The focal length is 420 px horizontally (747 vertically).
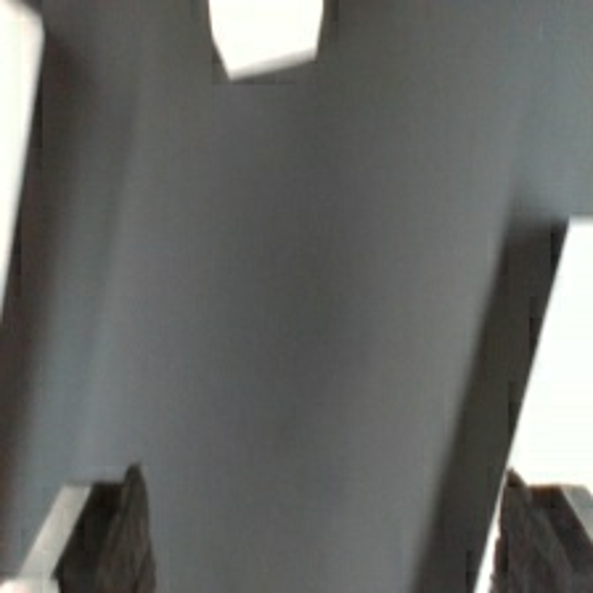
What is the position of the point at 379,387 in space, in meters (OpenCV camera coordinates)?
(0.029, 0.020, 0.151)

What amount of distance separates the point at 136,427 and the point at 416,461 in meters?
0.10

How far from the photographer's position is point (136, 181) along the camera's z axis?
146 mm

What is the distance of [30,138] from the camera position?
144 mm

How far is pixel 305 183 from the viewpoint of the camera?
0.483 feet

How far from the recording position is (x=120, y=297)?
148 millimetres

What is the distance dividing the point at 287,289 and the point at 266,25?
51mm

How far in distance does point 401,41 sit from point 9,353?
15.0 cm

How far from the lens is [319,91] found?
0.477 ft

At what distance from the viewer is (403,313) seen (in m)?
0.15

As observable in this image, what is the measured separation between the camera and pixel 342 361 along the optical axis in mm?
150

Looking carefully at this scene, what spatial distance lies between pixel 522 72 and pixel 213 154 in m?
0.11

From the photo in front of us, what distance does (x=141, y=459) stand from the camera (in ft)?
0.49

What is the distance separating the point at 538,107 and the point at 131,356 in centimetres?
15.2

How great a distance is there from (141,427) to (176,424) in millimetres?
12

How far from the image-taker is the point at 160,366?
149 mm

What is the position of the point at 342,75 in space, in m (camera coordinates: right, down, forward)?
(0.015, -0.042, 0.145)

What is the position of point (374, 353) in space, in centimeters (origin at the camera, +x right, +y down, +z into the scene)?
(2.7, 1.3, 15.1)
